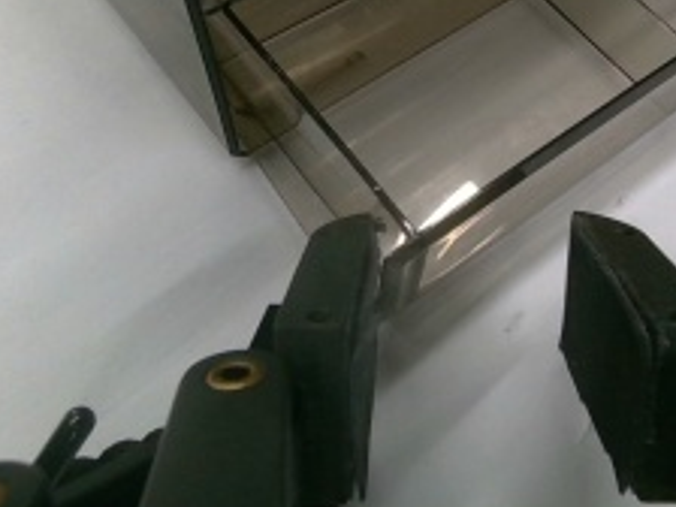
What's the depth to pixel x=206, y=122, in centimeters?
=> 13.5 cm
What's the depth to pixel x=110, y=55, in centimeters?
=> 14.6 cm
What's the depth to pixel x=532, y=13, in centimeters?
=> 15.1 cm
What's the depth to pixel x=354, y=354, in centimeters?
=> 7.3 cm
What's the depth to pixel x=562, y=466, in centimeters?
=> 11.2 cm
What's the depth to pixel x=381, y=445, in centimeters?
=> 11.4 cm
